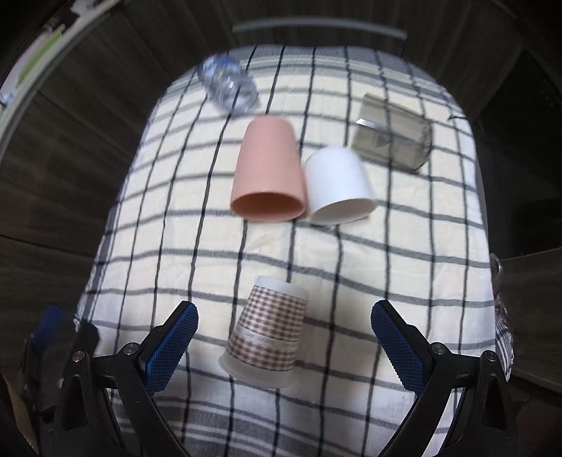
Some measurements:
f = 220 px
Estimate how far from the lens the white cup at pixel (337, 184) is. Round it.
17 cm
Give an estimate of the distance between the brown-checked paper cup at pixel (269, 329) and the checked cloth at pixel (404, 264). Round it.
16 cm
Quick one: depth of the pink cup at pixel (269, 169)? Round it.
18 cm
Does the brown-checked paper cup at pixel (269, 329) lie farther from the camera than the checked cloth at pixel (404, 264)?
nope
How much distance lies between the pink cup at pixel (269, 169) and the spot at (168, 163), point to point? Round it.
20 cm
Estimate how far from the lens the spot at (421, 176) is. Round it.
22 cm
Is the spot at (270, 146) at less than 9 cm from the camera?
nope
What's the camera depth reading for the spot at (168, 163)? Round it.
28 cm
